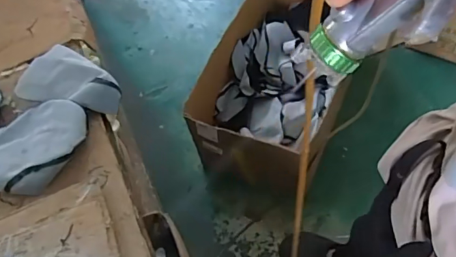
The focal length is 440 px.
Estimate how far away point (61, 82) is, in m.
0.923
